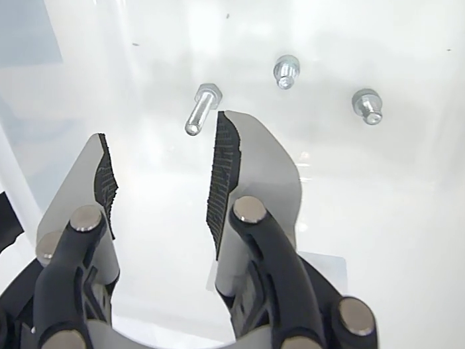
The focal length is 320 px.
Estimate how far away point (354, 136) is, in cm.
16.7
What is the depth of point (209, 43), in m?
0.164
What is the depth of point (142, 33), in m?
0.172
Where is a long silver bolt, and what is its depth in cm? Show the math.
Location: (210, 95)
Edges: (193, 135), (213, 84)
Size in pixels = sqrt((213 - 193)^2 + (135 - 84)^2) = 55 px
True size ≈ 3.0 cm
Depth = focal length * true size / size in pixels = 320 * 3.0 / 55 = 17.5 cm
